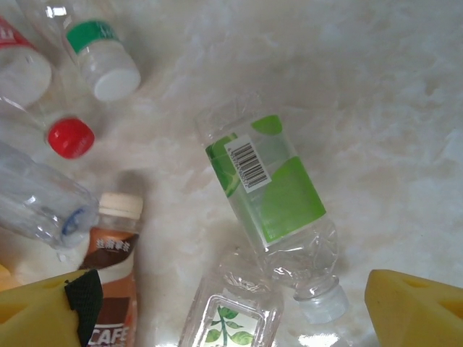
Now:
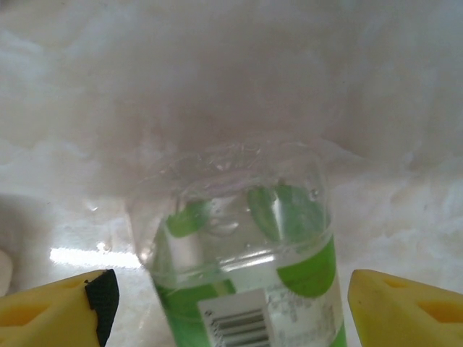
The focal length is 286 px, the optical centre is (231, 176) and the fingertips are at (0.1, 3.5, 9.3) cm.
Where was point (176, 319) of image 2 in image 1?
[217, 159]
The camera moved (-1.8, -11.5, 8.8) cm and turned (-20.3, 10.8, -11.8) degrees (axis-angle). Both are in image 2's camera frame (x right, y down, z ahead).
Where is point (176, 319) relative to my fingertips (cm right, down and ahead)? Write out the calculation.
In image 1: (217, 159)
Lens distortion: small
Without the rotation = (217, 159) rotated by (20.3, -10.8, 11.8) degrees = (173, 40)
Disparity in y = 40 - 319 = -279 px
Pixels from centre = 40 - 176 = -136 px
Depth = (focal length * move down - pixels from centre * move ahead) / disparity = (286 * (-11.5) - (-136) * 8.8) / (-279) = (-3289 - (-1196.8)) / (-279) = -2092.2 / (-279) = 7.5 cm
Right of the camera = (x - centre x) * depth / focal length = (176 - 231) * 7.5 / 286 = -1.4 cm
Down from the camera = (y - centre y) * depth / focal length = (319 - 176) * 7.5 / 286 = 3.8 cm
Offset = (right, down, depth) - fingertips = (-1.4, 3.8, 7.5) - (0.1, 3.5, 9.3) = (-1.5, 0.3, -1.8) cm
Between the fingers? yes
